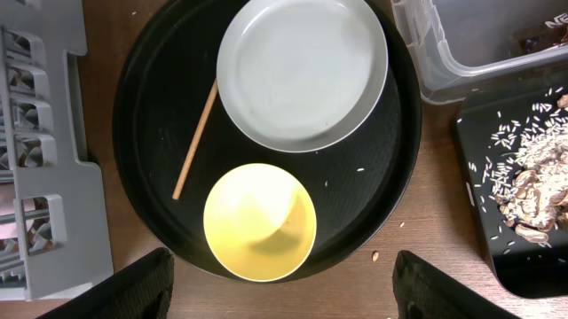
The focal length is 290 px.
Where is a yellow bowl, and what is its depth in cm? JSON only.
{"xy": [259, 218], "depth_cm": 33.0}
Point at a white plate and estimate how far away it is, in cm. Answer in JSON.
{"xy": [303, 60], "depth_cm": 32.4}
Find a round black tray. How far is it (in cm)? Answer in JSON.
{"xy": [169, 71], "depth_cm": 36.7}
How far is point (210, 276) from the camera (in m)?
0.36
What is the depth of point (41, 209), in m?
0.33
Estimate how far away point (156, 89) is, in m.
0.37
